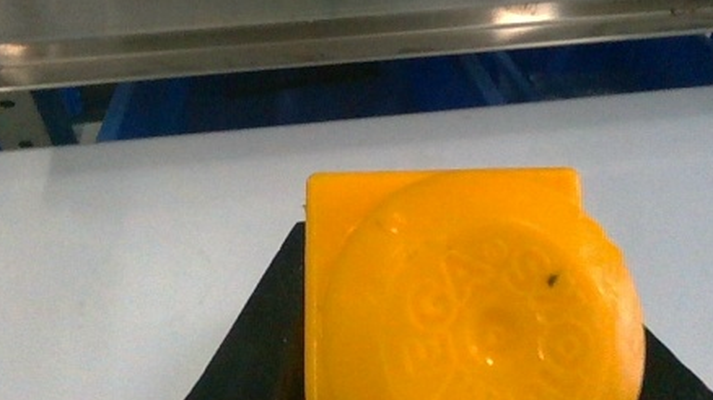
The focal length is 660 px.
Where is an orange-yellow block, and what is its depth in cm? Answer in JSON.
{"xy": [464, 330], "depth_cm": 6.2}
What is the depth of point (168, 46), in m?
0.39
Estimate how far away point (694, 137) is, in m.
0.47
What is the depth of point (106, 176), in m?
0.44
